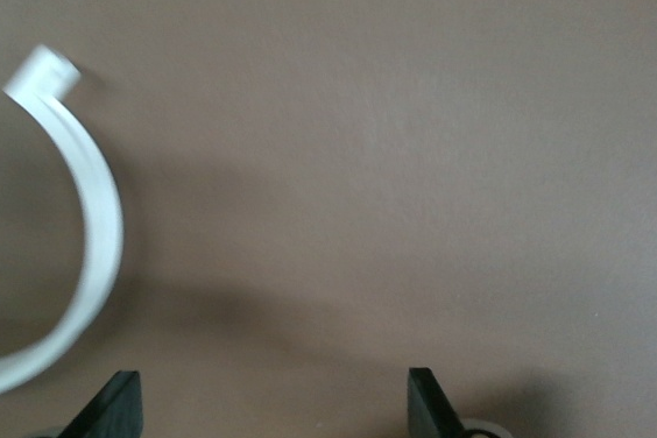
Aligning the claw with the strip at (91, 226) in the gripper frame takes 8.8 centimeters left and 5.0 centimeters up.
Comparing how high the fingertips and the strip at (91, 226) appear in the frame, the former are lower.
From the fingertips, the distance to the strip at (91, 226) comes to 11.1 centimeters.
